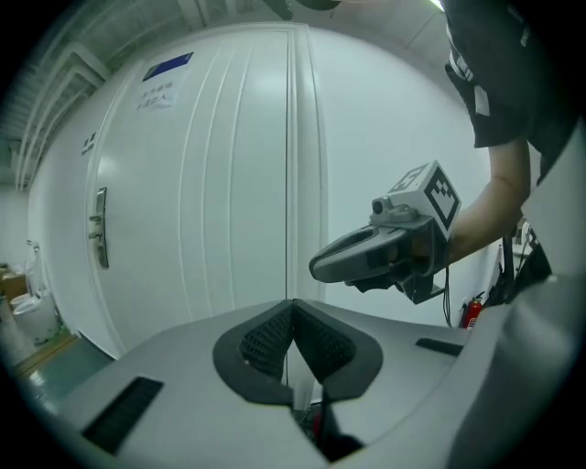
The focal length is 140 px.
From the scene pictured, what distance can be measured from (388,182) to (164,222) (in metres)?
0.76

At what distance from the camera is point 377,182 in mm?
410

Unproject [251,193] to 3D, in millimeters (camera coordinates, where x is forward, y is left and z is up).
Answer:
(377, 120, 113)

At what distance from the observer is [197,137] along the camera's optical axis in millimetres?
340

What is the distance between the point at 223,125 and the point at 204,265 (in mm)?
448

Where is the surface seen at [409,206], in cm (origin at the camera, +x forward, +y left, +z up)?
(13.5, -13.9, 3.2)

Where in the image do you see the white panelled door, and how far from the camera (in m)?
(210, 183), 0.360 m

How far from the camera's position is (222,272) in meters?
0.38

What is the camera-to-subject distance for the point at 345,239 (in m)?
0.19

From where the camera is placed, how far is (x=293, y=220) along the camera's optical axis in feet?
1.30

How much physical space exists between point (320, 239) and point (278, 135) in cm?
34.7

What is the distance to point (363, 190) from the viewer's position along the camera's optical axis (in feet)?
1.34

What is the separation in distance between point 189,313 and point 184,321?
0.06 m

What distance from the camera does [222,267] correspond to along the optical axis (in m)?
0.38

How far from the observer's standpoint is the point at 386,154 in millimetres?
406
